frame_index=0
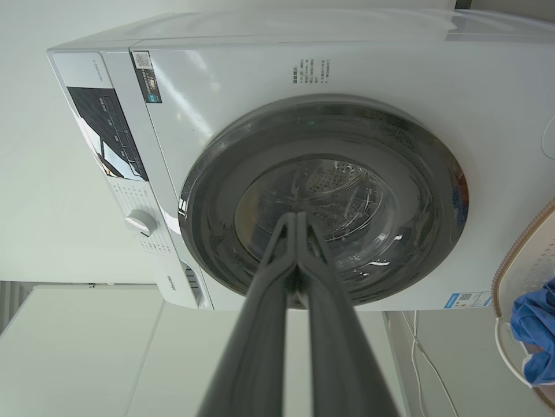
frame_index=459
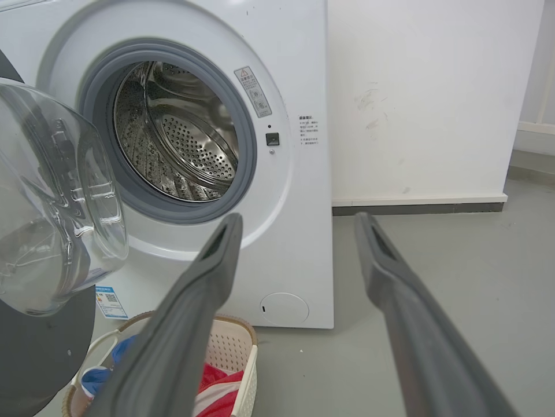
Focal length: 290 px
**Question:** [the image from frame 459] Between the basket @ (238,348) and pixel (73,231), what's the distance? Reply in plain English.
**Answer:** The actual distance between the basket @ (238,348) and pixel (73,231) is close to 40.2cm.

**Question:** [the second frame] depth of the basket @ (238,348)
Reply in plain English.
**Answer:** The basket @ (238,348) is at a depth of 59.5cm.

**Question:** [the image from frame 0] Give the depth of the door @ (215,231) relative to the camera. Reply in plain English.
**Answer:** From where the picture was taken, the door @ (215,231) is about 51.2cm away.

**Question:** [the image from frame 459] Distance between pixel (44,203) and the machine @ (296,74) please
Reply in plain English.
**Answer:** The vector from pixel (44,203) to the machine @ (296,74) has a length of 35.2cm.

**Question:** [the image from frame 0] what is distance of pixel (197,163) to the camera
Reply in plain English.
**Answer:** Pixel (197,163) lies at roughly 40.0cm from the camera.

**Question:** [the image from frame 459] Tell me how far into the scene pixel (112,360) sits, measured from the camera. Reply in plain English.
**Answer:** The picture puts pixel (112,360) at a depth of 55.0cm.

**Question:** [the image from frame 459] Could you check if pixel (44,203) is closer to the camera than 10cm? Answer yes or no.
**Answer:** No.

